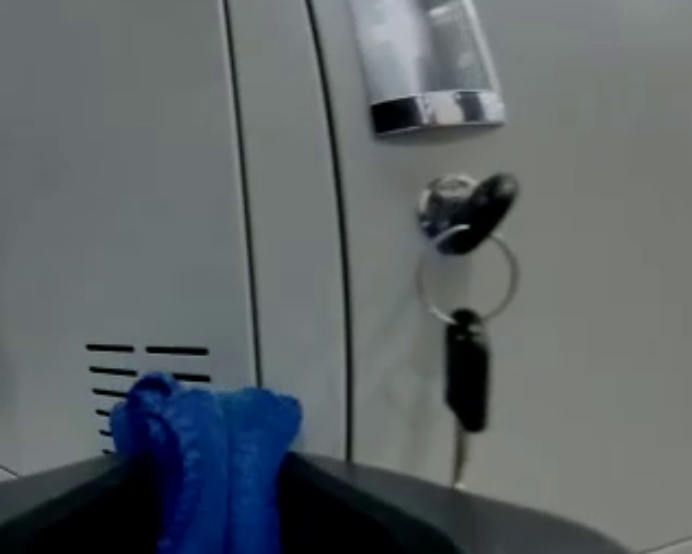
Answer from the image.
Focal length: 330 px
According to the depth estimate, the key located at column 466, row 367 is 80 mm from the camera.
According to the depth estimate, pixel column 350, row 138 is 104 mm from the camera.
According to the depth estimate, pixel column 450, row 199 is 102 mm from the camera.
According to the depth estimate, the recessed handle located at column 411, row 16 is 101 mm from the camera.
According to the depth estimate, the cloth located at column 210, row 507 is 71 mm from the camera.
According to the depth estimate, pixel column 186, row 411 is 78 mm from the camera.
